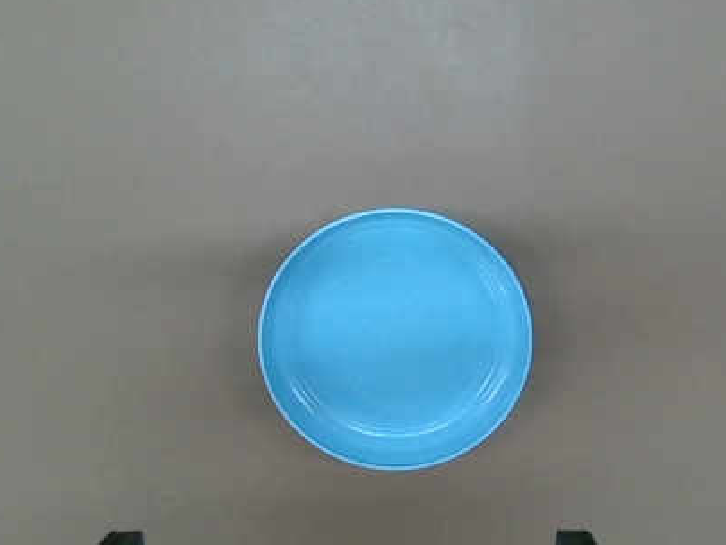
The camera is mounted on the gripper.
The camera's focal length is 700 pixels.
The blue plate is roughly 0.196 metres across.
In camera coordinates, the blue plate has a depth of 0.517 metres.
